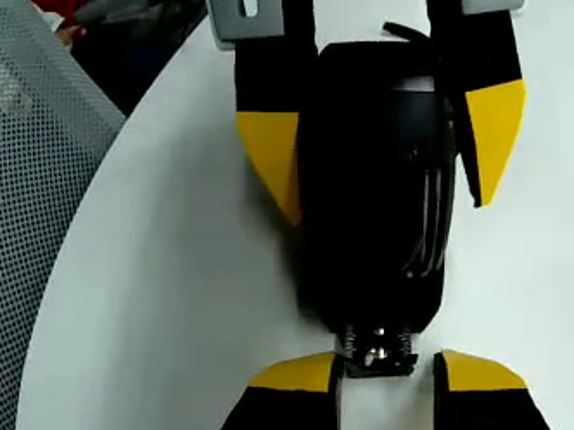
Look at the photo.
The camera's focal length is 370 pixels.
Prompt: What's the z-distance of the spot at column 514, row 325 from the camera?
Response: 4.7 inches

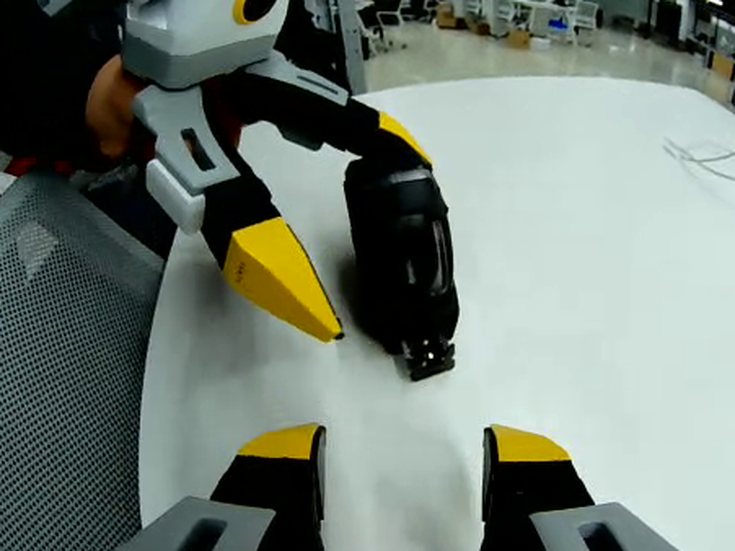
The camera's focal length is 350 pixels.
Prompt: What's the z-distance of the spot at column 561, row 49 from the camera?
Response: 110.9 inches

